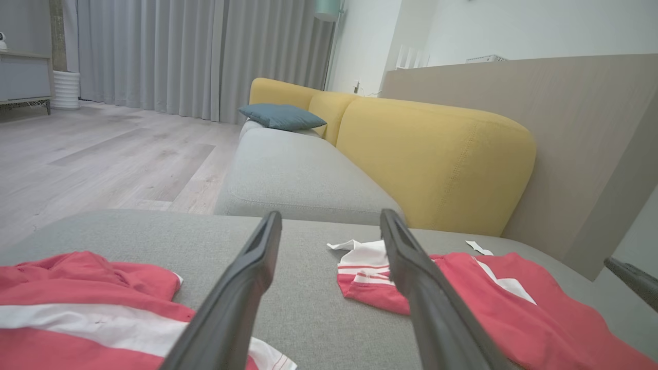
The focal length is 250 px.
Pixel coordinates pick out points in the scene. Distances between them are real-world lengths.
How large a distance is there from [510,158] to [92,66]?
4.304 metres

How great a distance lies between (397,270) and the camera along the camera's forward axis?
8.1 centimetres

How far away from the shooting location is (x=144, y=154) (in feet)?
5.537

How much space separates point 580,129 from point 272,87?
2.644 metres

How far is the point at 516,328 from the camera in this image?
29.6 centimetres

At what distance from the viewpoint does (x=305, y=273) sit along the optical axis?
34.3cm

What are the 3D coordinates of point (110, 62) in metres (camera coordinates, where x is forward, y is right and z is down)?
(2.929, -2.679, -1.637)

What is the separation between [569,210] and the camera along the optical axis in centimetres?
67.3

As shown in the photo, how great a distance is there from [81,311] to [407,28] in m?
2.163

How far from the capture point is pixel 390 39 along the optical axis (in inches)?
69.97

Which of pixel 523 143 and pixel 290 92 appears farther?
pixel 290 92

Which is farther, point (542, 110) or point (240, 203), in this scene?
point (542, 110)

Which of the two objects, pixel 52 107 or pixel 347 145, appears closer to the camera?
pixel 347 145

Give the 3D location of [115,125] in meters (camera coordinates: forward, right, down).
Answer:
(2.221, -1.949, -0.649)

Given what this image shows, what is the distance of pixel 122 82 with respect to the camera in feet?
9.955

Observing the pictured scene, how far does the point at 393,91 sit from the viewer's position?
1711 mm

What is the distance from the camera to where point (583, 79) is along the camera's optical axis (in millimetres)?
662

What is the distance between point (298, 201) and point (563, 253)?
2.455 ft

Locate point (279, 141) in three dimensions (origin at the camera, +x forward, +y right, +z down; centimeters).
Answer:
(122.9, -24.4, -27.0)

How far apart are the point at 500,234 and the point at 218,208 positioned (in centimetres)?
88.8

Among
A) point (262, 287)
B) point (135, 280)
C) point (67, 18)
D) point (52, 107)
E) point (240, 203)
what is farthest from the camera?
point (67, 18)

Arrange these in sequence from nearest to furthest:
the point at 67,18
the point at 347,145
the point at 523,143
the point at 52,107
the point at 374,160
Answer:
the point at 523,143
the point at 374,160
the point at 347,145
the point at 52,107
the point at 67,18

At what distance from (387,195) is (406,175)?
0.100 metres
